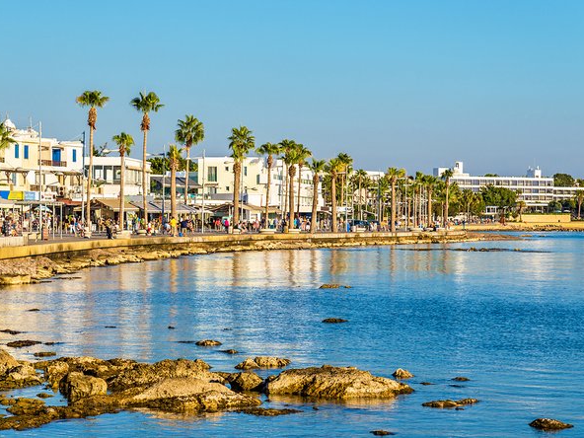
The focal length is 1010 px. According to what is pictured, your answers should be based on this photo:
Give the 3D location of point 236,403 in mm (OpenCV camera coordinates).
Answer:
(-1133, 3761, 20433)

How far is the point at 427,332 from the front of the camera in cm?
3518

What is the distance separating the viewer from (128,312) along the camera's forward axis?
127 feet

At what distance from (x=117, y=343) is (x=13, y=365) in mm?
6903

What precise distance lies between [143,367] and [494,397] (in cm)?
789

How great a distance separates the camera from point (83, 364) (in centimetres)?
2363

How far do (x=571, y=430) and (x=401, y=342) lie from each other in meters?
12.6

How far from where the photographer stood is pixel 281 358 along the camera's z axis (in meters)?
26.4

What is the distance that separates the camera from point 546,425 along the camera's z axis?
1962cm

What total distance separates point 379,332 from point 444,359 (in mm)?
6279

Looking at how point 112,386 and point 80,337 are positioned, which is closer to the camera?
point 112,386

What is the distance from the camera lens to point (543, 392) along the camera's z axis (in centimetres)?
2351

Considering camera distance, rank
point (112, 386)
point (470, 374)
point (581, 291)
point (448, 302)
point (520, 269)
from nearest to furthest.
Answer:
point (112, 386)
point (470, 374)
point (448, 302)
point (581, 291)
point (520, 269)

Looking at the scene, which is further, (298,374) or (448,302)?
(448,302)

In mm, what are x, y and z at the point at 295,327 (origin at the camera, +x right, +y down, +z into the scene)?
(121, 3806, 35449)

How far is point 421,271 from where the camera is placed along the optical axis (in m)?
72.9

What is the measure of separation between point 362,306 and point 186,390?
24.8m

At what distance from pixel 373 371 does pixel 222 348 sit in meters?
5.17

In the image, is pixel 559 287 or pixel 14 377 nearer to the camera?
pixel 14 377

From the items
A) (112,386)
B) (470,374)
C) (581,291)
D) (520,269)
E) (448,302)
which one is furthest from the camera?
(520,269)

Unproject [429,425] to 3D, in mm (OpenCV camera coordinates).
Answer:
(2649, 3981, 19440)

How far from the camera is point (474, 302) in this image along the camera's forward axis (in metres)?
49.1

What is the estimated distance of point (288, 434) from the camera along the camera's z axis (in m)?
18.5
